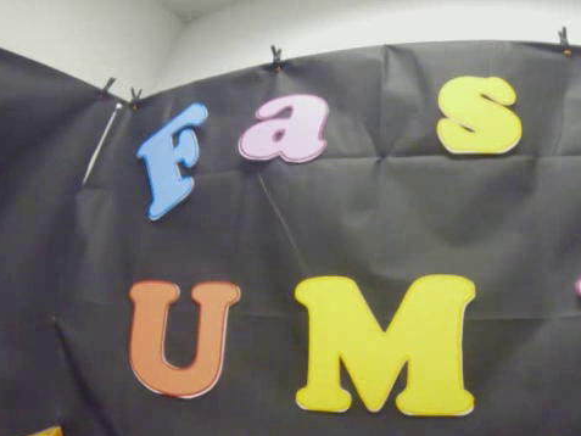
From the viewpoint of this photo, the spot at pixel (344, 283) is 74 centimeters away.
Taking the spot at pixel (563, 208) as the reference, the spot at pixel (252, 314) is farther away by 15 centimeters.
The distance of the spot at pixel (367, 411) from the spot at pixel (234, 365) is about 29 centimeters.
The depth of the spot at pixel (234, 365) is 75 centimeters.
